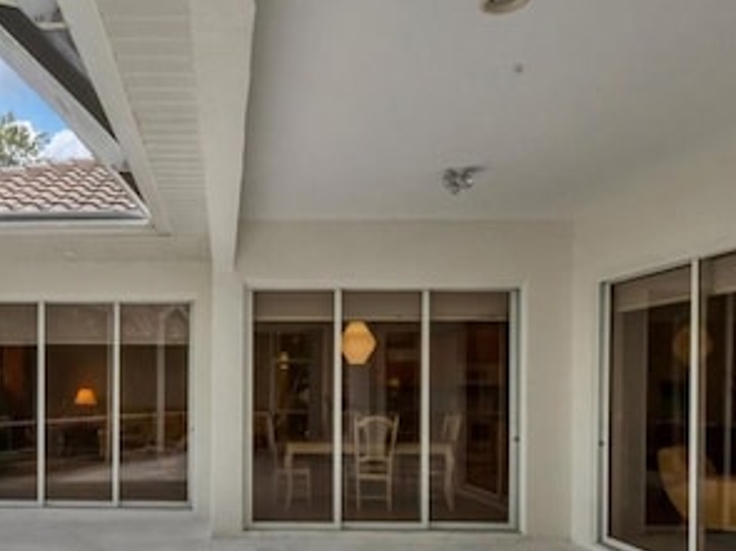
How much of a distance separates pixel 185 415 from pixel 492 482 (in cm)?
318

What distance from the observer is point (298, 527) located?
20.0 ft

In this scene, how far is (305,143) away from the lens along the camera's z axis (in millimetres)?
4432

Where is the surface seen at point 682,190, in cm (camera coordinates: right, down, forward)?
(211, -54, 555)

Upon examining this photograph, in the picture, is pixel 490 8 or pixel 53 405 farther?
pixel 53 405

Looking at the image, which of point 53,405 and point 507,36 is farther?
point 53,405

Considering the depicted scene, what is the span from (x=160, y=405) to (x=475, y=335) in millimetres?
3313

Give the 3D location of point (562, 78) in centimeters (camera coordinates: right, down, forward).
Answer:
(90, -96, 384)

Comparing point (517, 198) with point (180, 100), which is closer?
point (180, 100)

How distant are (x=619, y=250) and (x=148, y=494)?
5023 mm

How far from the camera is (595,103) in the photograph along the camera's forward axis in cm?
424

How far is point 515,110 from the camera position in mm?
4200

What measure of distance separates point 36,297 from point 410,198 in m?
3.96

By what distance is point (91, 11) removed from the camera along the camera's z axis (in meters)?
2.30

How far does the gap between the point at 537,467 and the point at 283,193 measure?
3519 millimetres

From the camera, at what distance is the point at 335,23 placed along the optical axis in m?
3.03

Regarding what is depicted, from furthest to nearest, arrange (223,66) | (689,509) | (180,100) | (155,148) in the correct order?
(689,509) > (155,148) > (180,100) > (223,66)

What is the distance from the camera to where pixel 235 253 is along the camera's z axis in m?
6.03

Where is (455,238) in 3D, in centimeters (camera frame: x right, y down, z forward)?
(72, -31, 671)

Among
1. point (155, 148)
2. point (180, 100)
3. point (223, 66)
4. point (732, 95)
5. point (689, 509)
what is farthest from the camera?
point (689, 509)

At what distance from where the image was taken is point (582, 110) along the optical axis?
4.33m

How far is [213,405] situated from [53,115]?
10.8 feet

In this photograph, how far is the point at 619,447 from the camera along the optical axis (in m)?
6.26
